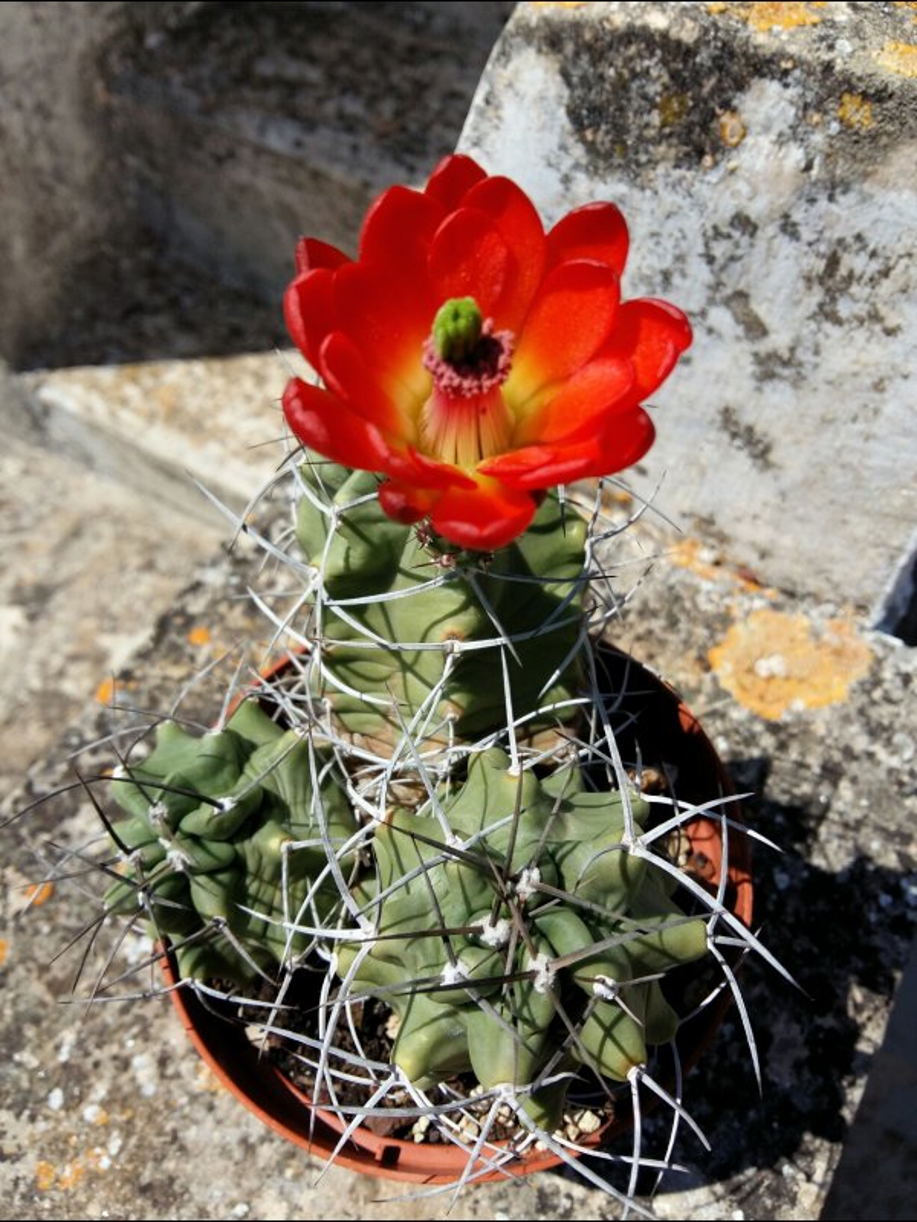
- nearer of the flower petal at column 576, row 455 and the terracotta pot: The flower petal.
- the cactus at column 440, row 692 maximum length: 17.9 centimetres.
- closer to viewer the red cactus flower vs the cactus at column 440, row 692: The red cactus flower.
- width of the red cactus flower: 6.3 centimetres.
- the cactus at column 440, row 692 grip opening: 9.9 centimetres.
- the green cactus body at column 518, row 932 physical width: 6.3 centimetres.
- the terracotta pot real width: 12.0 centimetres.
